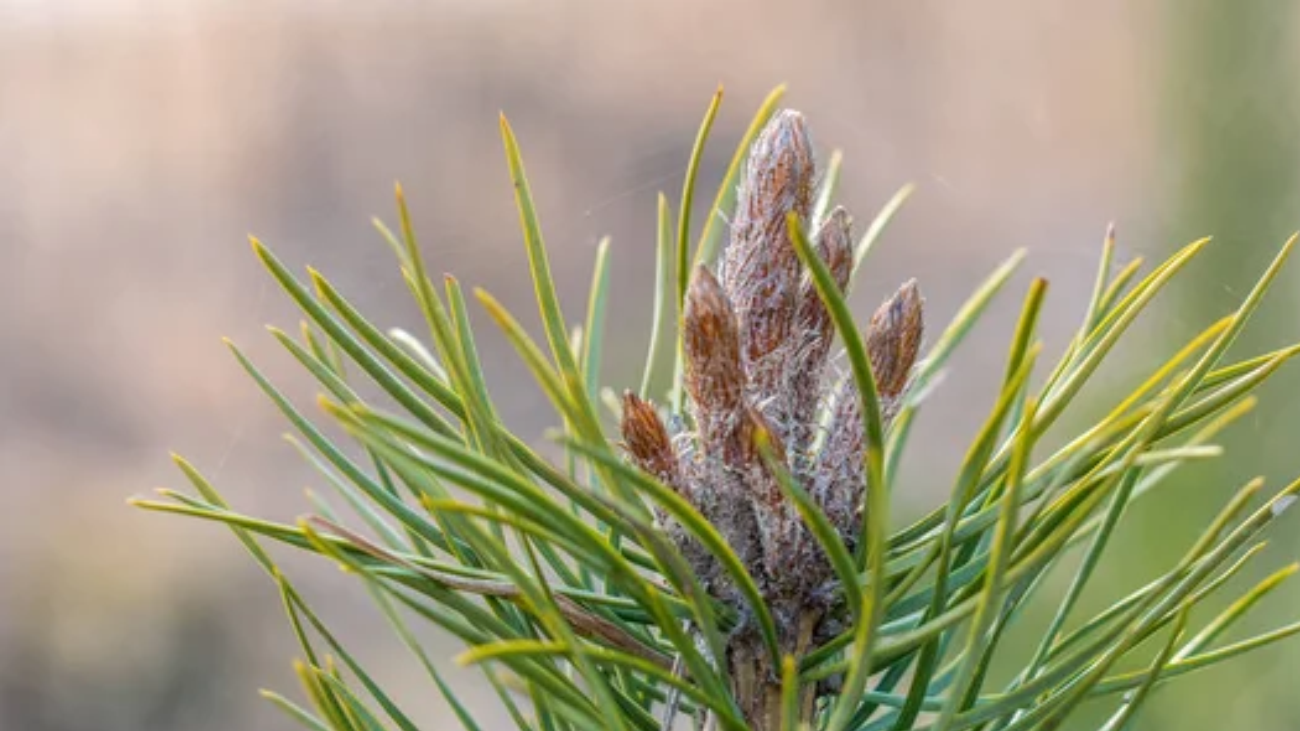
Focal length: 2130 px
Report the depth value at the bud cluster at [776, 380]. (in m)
0.12 m

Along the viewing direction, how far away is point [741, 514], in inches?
5 in

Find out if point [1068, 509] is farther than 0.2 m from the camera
no

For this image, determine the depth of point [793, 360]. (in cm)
12 cm

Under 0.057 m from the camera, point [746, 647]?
no

